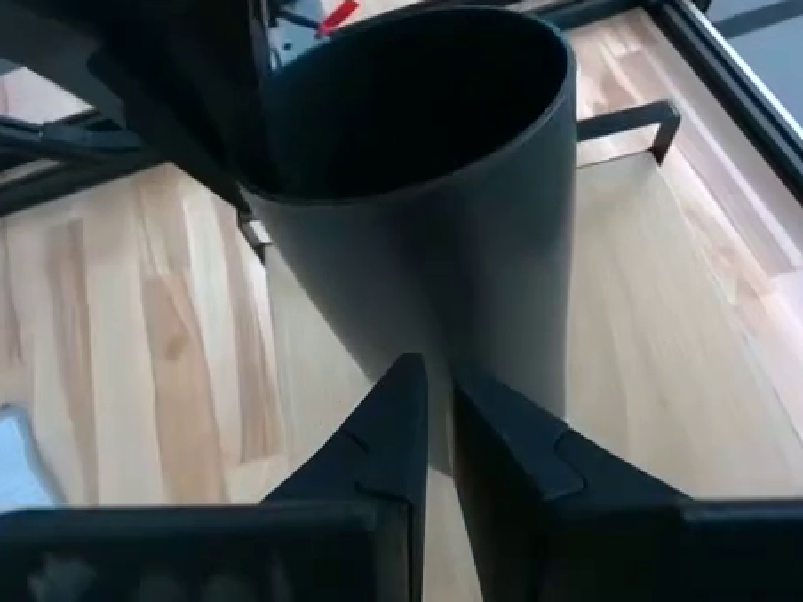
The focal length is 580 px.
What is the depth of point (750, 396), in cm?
22.6
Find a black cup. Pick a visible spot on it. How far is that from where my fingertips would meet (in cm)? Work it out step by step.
Where the fingertips would meet: pixel (450, 378), depth ≈ 10.9 cm
Black cup: pixel (414, 196), depth ≈ 9.9 cm
Forward = object depth - fingertip depth = 9.9 - 10.9 = -1.0 cm
Right of the fingertips ≈ -0.7 cm
Down from the fingertips ≈ -3.3 cm
Straight-line distance = √(forward² + right² + down²) = √((-1.0)² + (-0.7)² + (-3.3)²) = 3.5 cm
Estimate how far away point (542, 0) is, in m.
0.548
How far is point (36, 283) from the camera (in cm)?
47.5
